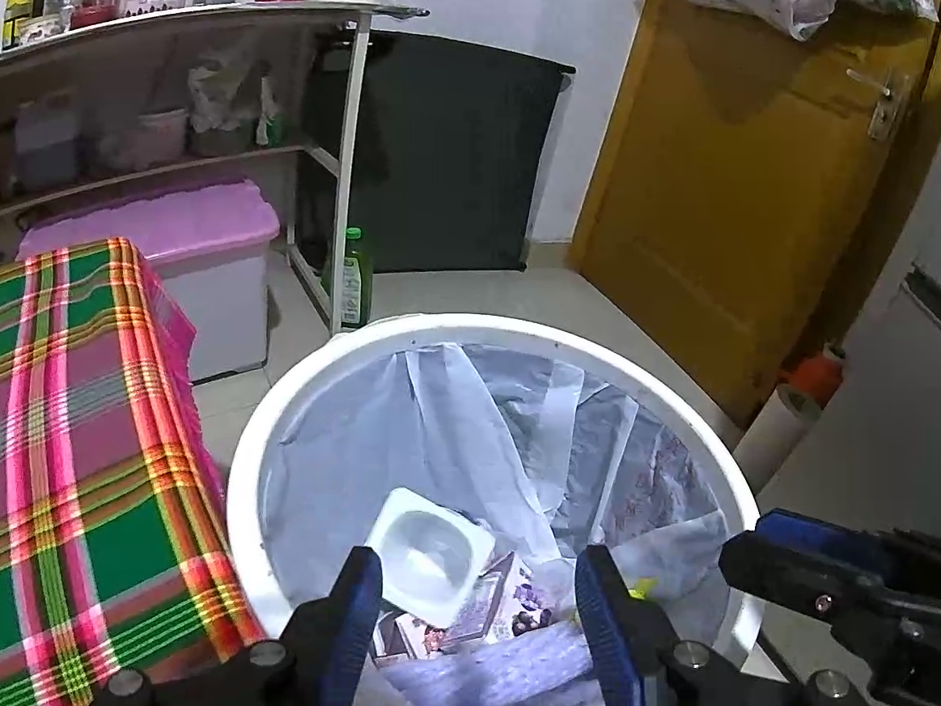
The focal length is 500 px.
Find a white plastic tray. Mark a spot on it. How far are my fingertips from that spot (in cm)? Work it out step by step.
Where the fingertips would meet: at (474, 558), depth ≈ 13.1 cm
White plastic tray: at (423, 553), depth ≈ 26.5 cm
Ahead = object depth − fingertip depth = 26.5 − 13.1 = 13.4 cm
Right of the fingertips ≈ -2.8 cm
Down from the fingertips ≈ 3.3 cm
Distance = √(ahead² + right² + down²) = √(13.4² + (-2.8)² + 3.3²) = 14.1 cm
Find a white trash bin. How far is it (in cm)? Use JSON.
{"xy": [257, 440], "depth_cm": 19.5}
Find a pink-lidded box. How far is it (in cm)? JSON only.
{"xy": [176, 237], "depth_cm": 69.5}
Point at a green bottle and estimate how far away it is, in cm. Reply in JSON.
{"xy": [354, 278], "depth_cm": 102.7}
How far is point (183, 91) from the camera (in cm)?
80.1
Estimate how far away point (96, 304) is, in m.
0.246
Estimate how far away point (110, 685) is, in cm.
6.1
